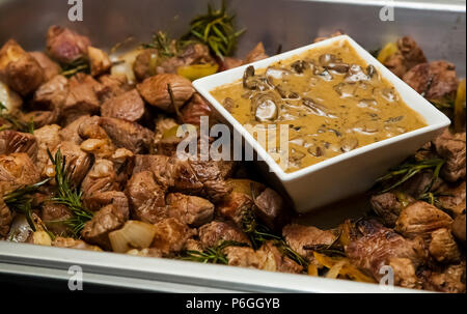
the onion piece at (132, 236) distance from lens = 0.51 meters
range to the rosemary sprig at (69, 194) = 0.55 meters
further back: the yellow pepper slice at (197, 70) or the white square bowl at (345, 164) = the yellow pepper slice
